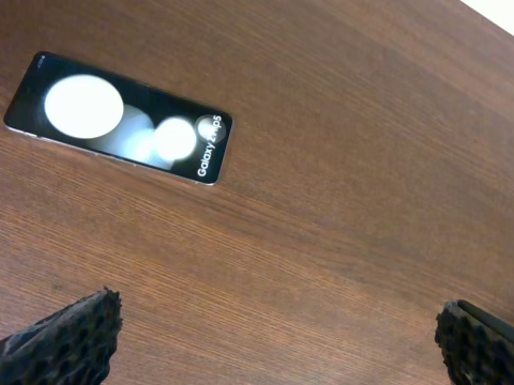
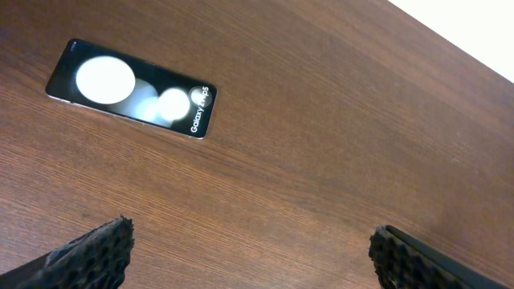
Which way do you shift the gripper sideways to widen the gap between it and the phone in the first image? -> right
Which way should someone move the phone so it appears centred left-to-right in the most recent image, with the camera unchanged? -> right
